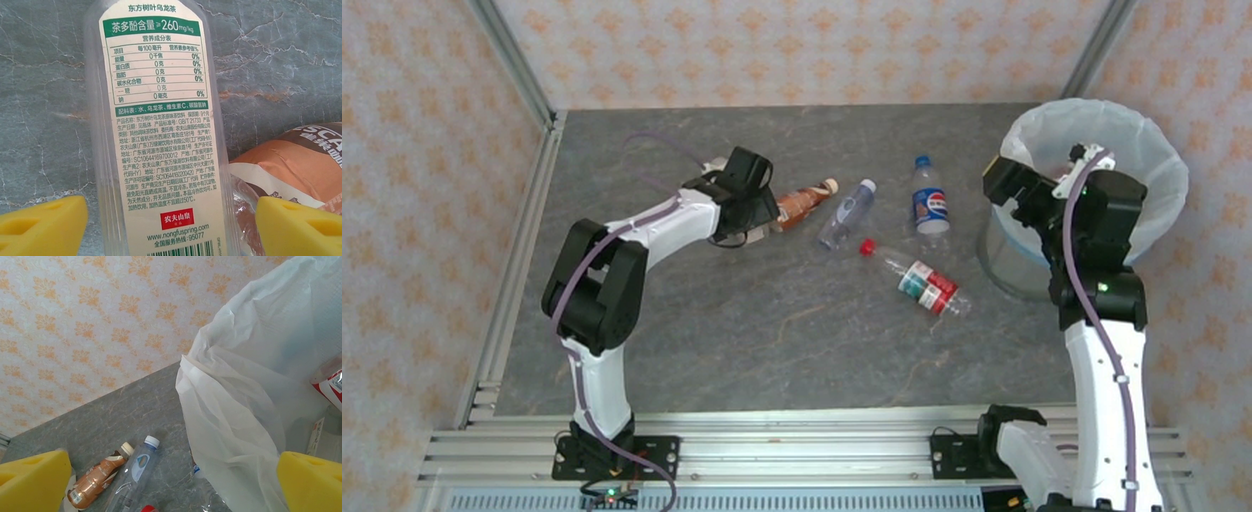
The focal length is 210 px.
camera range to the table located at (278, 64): 17 cm
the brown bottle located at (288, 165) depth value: 11 cm
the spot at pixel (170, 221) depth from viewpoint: 8 cm
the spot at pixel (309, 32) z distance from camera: 18 cm
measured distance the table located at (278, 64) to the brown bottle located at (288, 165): 10 cm
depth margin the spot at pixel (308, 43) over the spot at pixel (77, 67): 5 cm
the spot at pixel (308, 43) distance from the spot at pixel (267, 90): 6 cm
